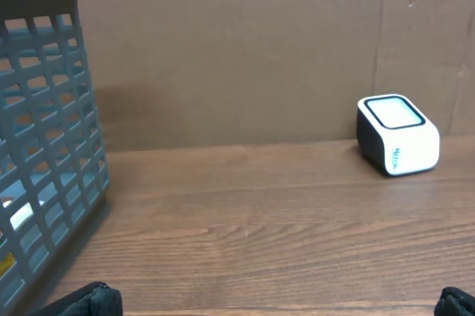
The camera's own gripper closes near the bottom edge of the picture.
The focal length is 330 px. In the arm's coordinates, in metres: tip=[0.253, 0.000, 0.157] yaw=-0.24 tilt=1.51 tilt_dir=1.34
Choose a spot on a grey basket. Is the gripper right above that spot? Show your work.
Grey basket: at (25, 142)
Going straight down, the gripper lands: below the image
Error right in the image: about -0.207 m
Error up in the image: about 0.184 m
Image right, in the arm's axes = (cos(yaw), sin(yaw)) = (cos(-0.24), sin(-0.24)) = (0.971, -0.238)
Image up, in the arm's axes = (-sin(yaw), cos(yaw)) = (0.238, 0.971)
Move = error right * image right + error up * image up = -0.207 * (0.971, -0.238) + 0.184 * (0.238, 0.971) = (-0.157, 0.228) m
New position = tip + move = (0.253, 0.000) + (-0.157, 0.228) = (0.096, 0.228) m
Length of the move = sqrt((-0.157)^2 + 0.228^2) = 0.277 m
Lined up (within 0.02 m)? 0.277 >= 0.02, so no
